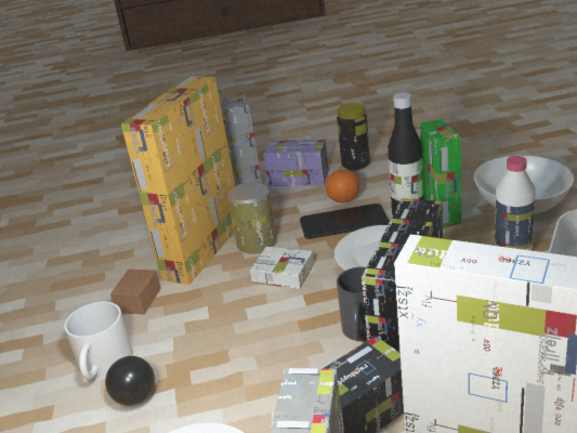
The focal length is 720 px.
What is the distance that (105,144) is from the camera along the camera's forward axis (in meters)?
1.796

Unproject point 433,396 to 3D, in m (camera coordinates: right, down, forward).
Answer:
(0.156, 0.194, 0.772)

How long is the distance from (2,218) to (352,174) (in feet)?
2.447

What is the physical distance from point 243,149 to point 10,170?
0.667 meters

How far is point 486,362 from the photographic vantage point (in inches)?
28.18

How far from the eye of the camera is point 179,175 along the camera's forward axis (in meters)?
1.155

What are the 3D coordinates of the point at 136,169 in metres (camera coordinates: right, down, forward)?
(-0.238, -0.074, 1.129)

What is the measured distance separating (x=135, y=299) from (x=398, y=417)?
0.470 meters

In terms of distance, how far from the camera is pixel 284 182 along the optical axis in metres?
1.481

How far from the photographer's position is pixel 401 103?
1.210 meters

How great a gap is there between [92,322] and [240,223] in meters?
0.303

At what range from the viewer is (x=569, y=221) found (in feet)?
3.762

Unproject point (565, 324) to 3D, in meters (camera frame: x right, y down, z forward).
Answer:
(0.254, 0.099, 0.653)

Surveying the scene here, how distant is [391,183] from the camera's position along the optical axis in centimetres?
129.4

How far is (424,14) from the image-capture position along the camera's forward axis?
2.430 metres

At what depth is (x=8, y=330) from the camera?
3.852 ft
